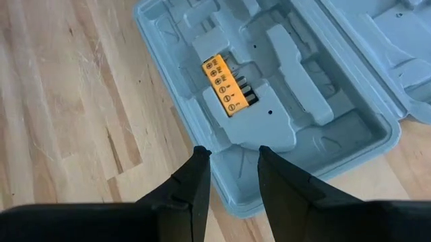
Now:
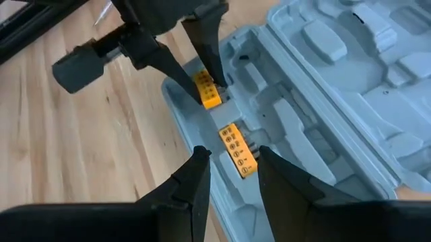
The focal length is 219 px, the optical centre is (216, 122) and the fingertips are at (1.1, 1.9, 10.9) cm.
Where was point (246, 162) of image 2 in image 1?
[233, 98]
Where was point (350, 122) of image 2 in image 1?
[356, 47]
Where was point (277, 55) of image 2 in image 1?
out of view
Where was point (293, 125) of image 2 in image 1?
[289, 55]
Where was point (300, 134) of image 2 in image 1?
[296, 65]
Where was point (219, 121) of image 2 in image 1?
[202, 52]
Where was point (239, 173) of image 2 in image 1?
[225, 110]
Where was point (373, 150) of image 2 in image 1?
[379, 79]
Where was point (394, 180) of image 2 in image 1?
[400, 111]
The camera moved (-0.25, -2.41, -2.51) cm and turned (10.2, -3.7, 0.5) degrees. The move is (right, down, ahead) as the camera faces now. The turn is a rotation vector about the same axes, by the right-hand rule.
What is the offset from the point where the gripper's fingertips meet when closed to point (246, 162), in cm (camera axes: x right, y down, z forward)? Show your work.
Same point in image 1: (233, 98)
Lens distortion: small
Corrected for the turn = (233, 98) rotated by (-10.2, 3.7, -0.5) degrees = (247, 137)
Disparity in y = 137 - 162 = -25 px
Pixels from centre = 137 - 122 = 15 px
Depth = (focal length * move down - pixels from centre * move ahead) / disparity = (219 * (-2.41) - 15 * (-2.51)) / (-25) = (-527.79 - (-37.65)) / (-25) = -490.14 / (-25) = 19.6 cm
Right of the camera = (x - centre x) * depth / focal length = (246 - 216) * 19.6 / 219 = 2.7 cm
Down from the camera = (y - centre y) * depth / focal length = (162 - 122) * 19.6 / 219 = 3.6 cm
From the fingertips = (right, down, depth) - fingertips = (2.7, 3.6, 19.6) - (1.1, 1.9, 10.9) = (1.6, 1.7, 8.7) cm
Between the fingers? no
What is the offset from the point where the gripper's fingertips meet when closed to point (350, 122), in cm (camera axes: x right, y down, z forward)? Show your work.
Same point in image 1: (356, 47)
Lens distortion: small
Corrected for the turn = (356, 47) rotated by (-10.2, 3.7, -0.5) degrees = (369, 85)
Disparity in y = 85 - 122 = -37 px
Pixels from centre = 85 - 122 = -37 px
Depth = (focal length * move down - pixels from centre * move ahead) / disparity = (219 * (-2.41) - (-37) * (-2.51)) / (-37) = (-527.79 - 92.87) / (-37) = -620.66 / (-37) = 16.8 cm
Right of the camera = (x - centre x) * depth / focal length = (350 - 216) * 16.8 / 219 = 10.3 cm
Down from the camera = (y - centre y) * depth / focal length = (122 - 122) * 16.8 / 219 = 0.0 cm
From the fingertips = (right, down, depth) - fingertips = (10.3, 0.0, 16.8) - (1.1, 1.9, 10.9) = (9.2, -1.9, 5.9) cm
Between the fingers? no
